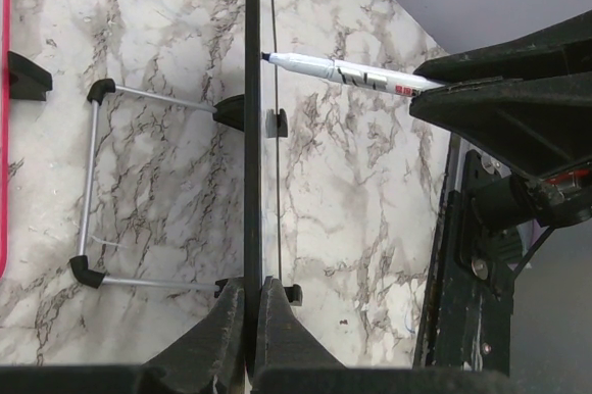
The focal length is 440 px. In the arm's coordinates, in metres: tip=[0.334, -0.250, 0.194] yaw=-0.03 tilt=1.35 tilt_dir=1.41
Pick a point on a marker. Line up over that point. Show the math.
Marker: pixel (401, 84)
Where the gripper would land: (123, 362)
Offset right in the image: about 0.063 m
Offset up in the image: about 0.104 m
Image right, in the arm's axes = (cos(yaw), sin(yaw)) = (cos(-0.03), sin(-0.03)) = (1.000, -0.030)
Image up, in the arm's axes = (-sin(yaw), cos(yaw)) = (0.030, 1.000)
Move = offset right * image right + offset up * image up = 0.063 * (1.000, -0.030) + 0.104 * (0.030, 1.000) = (0.066, 0.102) m
New position = tip + move = (0.334, -0.250) + (0.066, 0.102) = (0.400, -0.148) m
Length of the move = sqrt(0.066^2 + 0.102^2) = 0.121 m
Lined up before moving (within 0.02 m)? 0.121 >= 0.02, so no
